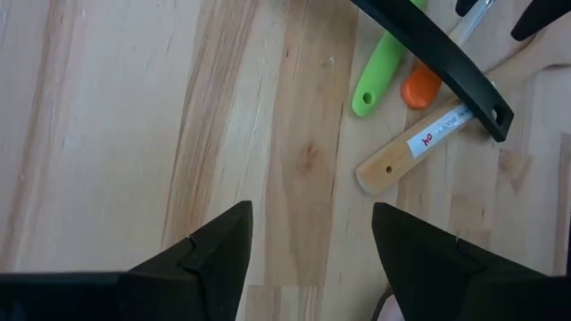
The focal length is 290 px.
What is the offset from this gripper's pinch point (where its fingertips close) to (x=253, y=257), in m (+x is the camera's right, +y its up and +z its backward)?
(-0.027, -0.029, -0.037)

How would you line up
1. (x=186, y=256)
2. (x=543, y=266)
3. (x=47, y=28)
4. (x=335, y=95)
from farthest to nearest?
1. (x=543, y=266)
2. (x=335, y=95)
3. (x=47, y=28)
4. (x=186, y=256)

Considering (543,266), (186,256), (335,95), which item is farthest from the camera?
(543,266)

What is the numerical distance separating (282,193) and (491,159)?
6.48 inches

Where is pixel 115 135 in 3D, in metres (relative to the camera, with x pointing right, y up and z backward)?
(-0.074, 0.012, -0.124)

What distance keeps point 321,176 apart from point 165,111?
86mm

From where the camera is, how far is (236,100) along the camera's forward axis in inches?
5.62

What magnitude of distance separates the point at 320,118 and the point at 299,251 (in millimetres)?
73

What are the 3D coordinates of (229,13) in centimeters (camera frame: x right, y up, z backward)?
(-2.9, 7.3, -14.1)

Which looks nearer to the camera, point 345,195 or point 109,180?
point 109,180

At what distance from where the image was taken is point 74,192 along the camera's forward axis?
11.9cm

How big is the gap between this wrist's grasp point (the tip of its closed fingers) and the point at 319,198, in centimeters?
5.1

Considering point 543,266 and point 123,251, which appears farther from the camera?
point 543,266

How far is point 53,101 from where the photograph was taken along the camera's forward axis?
0.116 m

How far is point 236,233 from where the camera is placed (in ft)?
0.270

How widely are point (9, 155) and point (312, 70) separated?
139 mm

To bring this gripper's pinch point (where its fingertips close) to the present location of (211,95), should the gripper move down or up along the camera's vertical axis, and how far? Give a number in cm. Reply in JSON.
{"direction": "up", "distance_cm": 5.1}

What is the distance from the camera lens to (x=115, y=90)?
12.4 cm

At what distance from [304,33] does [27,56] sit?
0.123 m

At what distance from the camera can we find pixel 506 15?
216 millimetres

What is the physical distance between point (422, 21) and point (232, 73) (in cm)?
10.6

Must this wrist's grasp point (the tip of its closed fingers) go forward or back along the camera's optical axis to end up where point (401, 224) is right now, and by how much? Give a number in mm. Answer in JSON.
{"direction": "back", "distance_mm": 25}

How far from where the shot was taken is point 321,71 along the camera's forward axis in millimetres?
160

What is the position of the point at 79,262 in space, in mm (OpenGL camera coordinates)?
(-87, -42, -120)

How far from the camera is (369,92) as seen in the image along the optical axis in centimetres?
16.3

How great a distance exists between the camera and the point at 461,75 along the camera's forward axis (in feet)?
0.557
